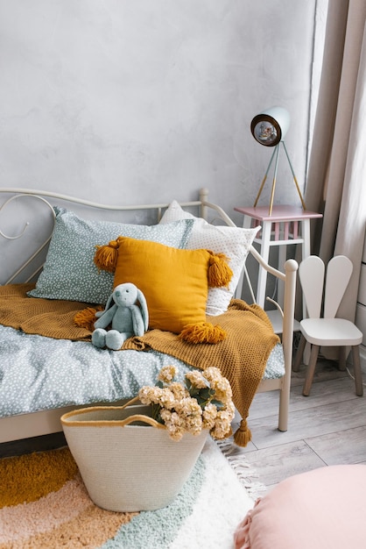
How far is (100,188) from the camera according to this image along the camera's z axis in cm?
237

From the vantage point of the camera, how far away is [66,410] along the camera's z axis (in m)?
1.61

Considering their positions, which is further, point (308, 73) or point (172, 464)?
point (308, 73)

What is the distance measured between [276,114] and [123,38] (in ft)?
2.46

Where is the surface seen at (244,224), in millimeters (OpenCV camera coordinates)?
(306, -245, 2523)

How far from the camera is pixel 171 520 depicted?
1.55m

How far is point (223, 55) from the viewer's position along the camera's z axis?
7.88ft

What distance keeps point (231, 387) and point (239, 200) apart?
1.19 m

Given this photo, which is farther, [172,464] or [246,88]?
[246,88]

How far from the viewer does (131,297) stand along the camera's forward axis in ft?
5.88

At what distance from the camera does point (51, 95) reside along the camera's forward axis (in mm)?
2197

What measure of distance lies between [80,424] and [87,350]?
1.05ft

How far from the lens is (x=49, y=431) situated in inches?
63.5

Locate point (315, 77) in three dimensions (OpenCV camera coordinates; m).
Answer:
(0.67, -0.99, 2.58)

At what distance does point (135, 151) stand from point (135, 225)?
0.40 metres

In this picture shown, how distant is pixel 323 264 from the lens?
2.33 metres

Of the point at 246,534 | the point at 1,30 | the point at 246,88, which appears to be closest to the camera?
the point at 246,534

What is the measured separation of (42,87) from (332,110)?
1.34m

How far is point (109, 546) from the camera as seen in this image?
57.0 inches

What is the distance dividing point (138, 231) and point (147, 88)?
69 centimetres

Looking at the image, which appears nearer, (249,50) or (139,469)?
(139,469)

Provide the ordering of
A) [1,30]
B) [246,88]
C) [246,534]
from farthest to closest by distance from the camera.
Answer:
[246,88] → [1,30] → [246,534]

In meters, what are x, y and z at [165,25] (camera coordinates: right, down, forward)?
(-0.08, -1.11, 2.28)
